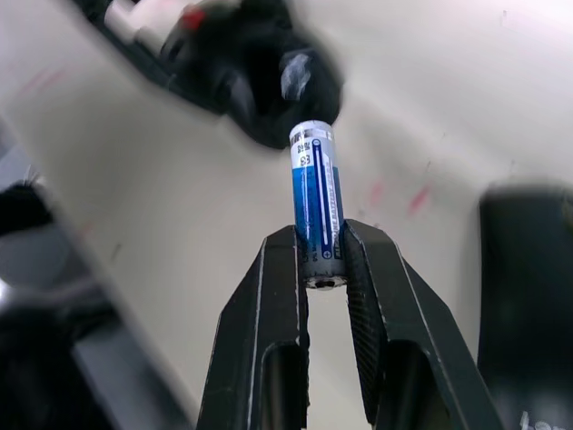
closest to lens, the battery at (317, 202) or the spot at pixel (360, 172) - the battery at (317, 202)
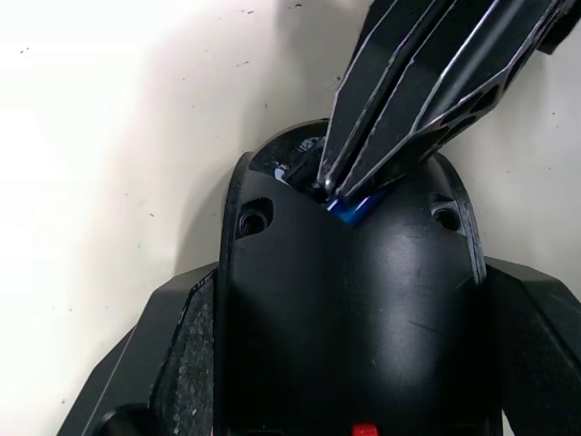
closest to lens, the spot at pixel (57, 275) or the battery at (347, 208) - the battery at (347, 208)
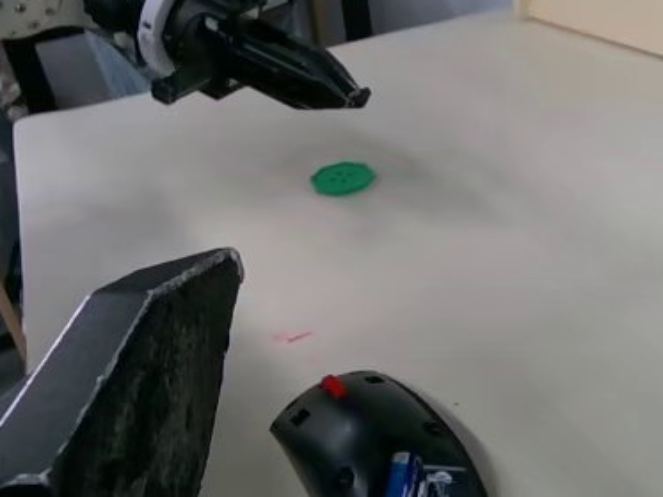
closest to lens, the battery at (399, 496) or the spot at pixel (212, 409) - the spot at pixel (212, 409)
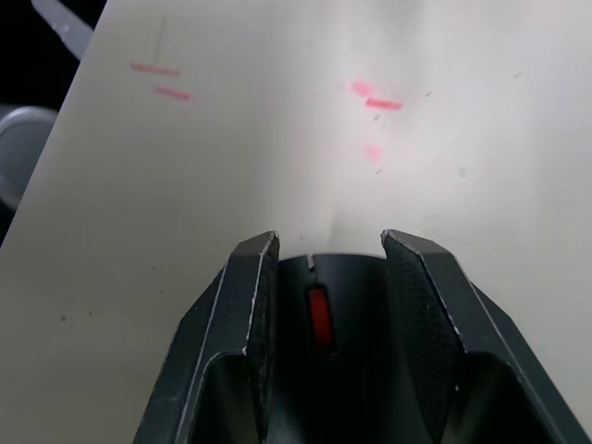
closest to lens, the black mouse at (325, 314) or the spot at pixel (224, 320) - the spot at pixel (224, 320)
